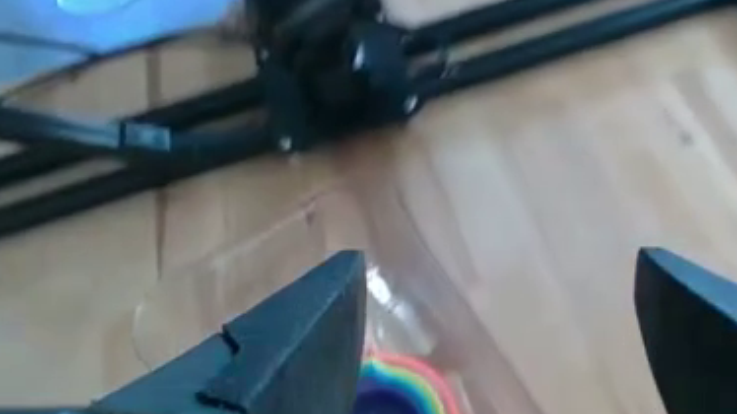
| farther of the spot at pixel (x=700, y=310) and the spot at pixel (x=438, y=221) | The spot at pixel (x=438, y=221). |
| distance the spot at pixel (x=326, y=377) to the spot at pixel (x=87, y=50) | 26.5 inches. |
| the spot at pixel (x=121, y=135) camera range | 20.1 inches. |
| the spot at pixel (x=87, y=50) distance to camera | 26.4 inches. |
